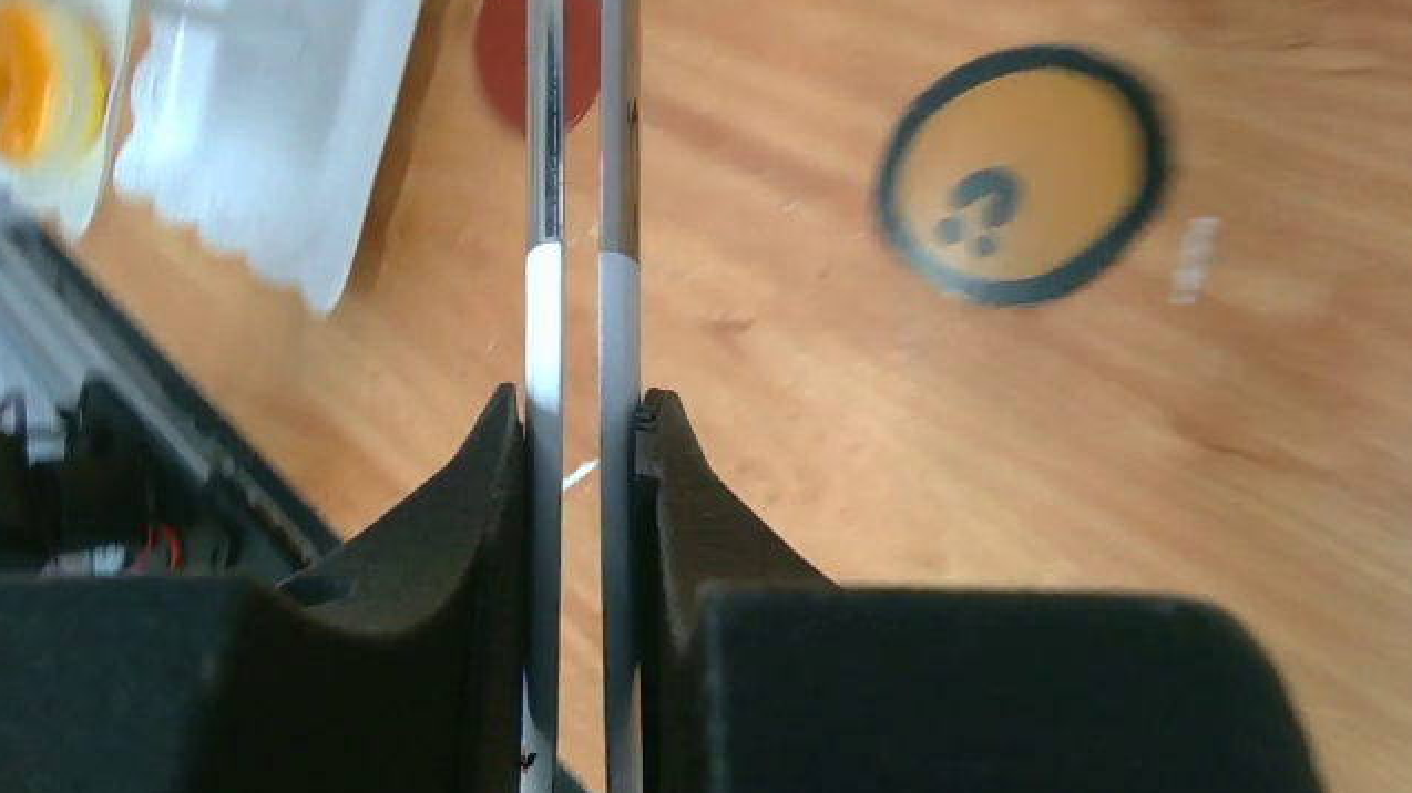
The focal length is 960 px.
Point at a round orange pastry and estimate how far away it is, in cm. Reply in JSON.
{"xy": [34, 76], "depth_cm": 37.7}
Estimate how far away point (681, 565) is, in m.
0.079
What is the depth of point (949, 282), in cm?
31.8
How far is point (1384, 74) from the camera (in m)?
0.253
